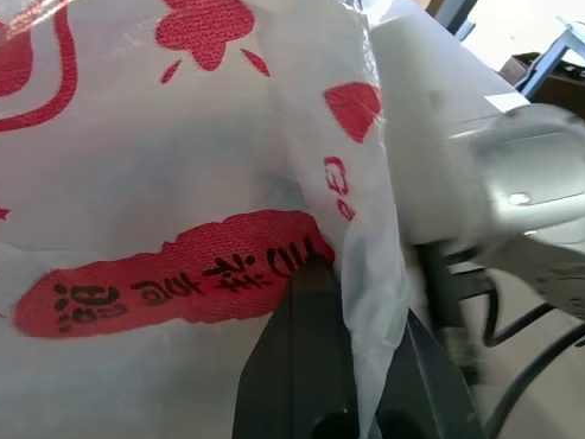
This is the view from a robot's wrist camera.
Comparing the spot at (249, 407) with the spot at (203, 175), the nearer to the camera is the spot at (249, 407).
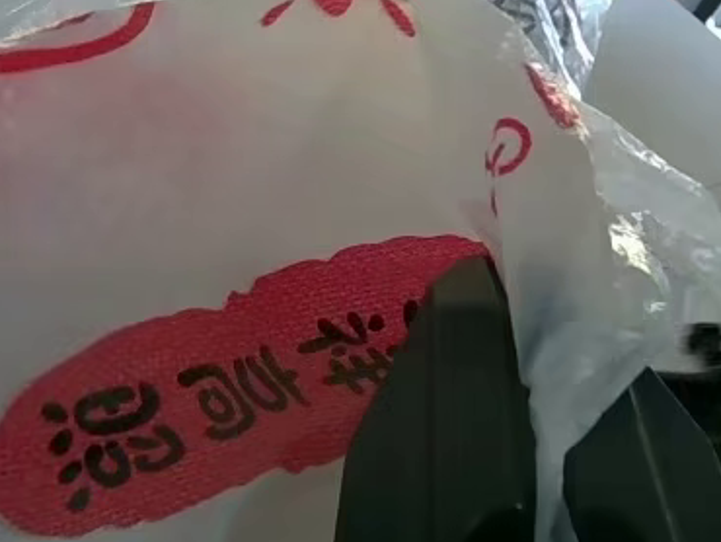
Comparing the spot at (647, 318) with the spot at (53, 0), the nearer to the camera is the spot at (647, 318).
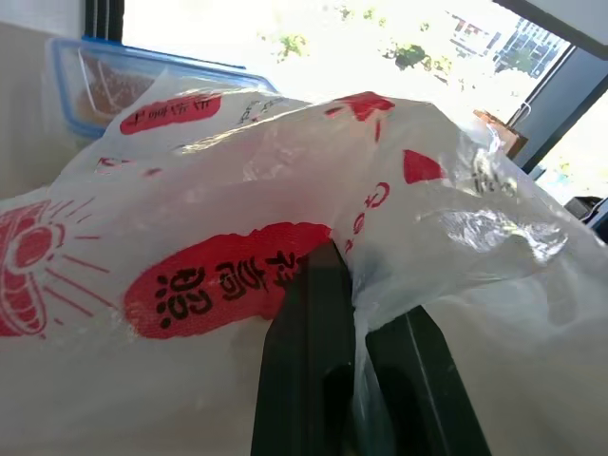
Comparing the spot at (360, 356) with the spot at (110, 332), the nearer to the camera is the spot at (360, 356).
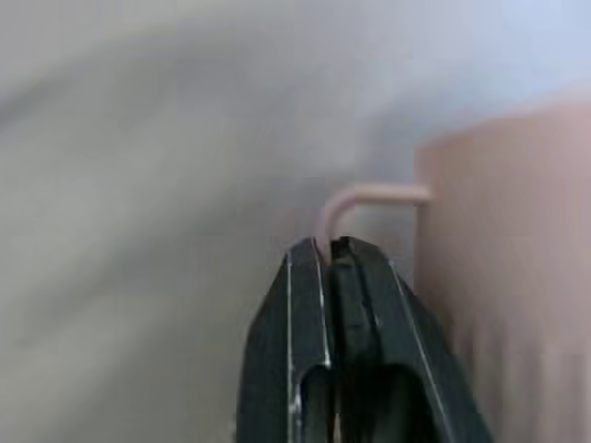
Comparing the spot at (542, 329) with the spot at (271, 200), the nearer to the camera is the spot at (542, 329).
